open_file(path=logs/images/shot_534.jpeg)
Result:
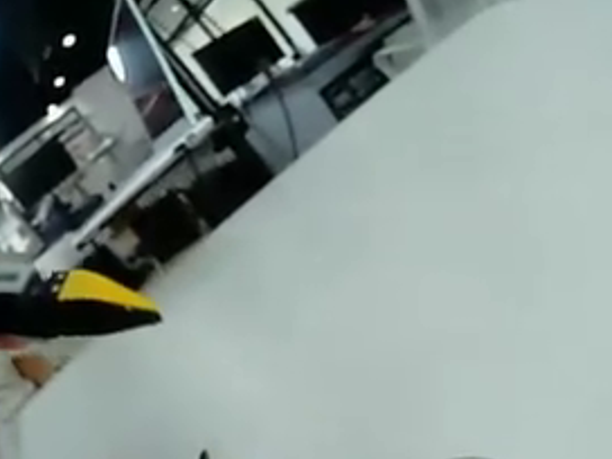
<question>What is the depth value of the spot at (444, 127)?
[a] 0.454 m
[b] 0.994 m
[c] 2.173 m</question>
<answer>a</answer>
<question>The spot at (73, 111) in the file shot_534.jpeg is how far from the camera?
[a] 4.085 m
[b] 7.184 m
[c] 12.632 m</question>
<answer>a</answer>
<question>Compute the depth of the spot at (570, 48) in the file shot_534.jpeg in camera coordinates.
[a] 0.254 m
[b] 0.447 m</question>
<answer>b</answer>
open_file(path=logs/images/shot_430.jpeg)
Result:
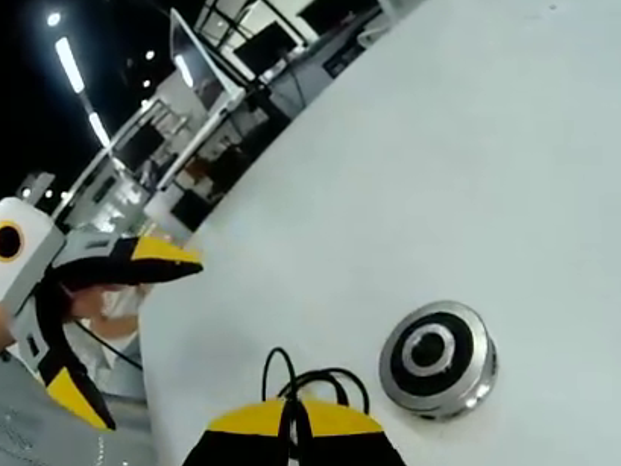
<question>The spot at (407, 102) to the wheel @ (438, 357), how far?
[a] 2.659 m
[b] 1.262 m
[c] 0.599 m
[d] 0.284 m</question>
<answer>d</answer>
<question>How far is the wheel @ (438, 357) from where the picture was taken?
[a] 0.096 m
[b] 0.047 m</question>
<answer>a</answer>
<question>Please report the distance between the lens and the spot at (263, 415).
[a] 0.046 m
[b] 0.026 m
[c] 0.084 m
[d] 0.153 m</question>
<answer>c</answer>
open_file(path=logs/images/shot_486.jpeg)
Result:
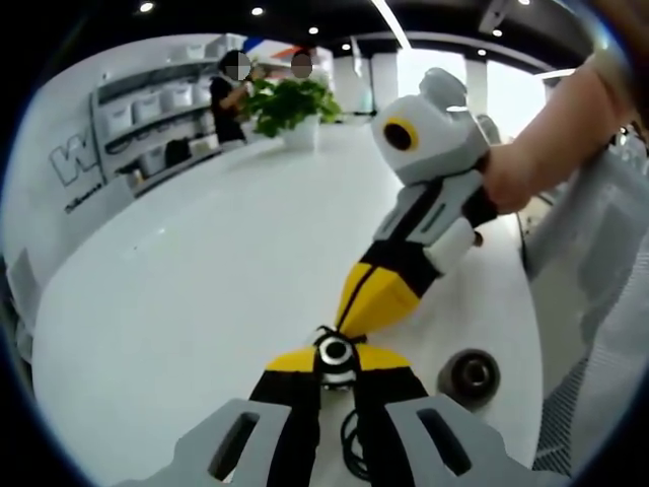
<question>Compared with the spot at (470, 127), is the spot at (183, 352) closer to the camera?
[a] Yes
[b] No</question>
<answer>b</answer>
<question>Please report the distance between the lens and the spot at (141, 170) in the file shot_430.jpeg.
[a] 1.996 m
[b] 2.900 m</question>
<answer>b</answer>
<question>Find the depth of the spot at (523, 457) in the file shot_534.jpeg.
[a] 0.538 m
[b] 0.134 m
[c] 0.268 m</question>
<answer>b</answer>
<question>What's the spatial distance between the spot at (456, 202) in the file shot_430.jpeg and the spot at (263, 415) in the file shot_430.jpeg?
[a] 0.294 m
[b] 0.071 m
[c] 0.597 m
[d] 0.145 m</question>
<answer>d</answer>
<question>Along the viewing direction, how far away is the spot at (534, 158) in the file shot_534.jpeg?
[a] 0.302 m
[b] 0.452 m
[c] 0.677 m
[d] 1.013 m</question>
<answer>a</answer>
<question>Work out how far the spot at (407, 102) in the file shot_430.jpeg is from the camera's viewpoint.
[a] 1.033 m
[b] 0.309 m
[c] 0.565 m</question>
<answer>b</answer>
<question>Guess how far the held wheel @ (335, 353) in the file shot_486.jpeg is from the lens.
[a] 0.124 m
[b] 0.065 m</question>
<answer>a</answer>
